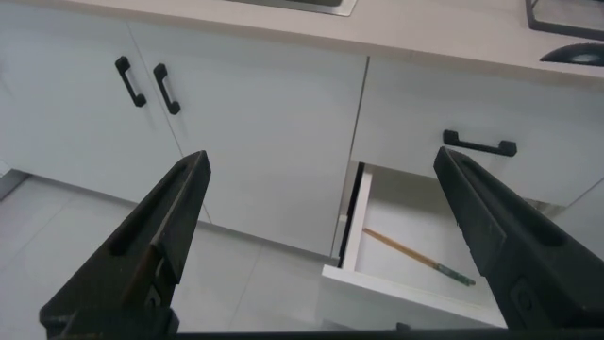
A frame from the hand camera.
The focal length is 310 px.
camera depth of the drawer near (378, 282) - 42.6 cm.
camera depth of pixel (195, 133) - 59.3 cm.
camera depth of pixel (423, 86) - 38.8 cm.
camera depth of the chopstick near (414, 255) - 62.2 cm.
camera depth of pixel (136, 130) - 64.4 cm.
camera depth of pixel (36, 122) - 74.3 cm.
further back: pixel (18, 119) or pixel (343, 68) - Pixel (18, 119).
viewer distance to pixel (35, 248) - 93.5 cm.
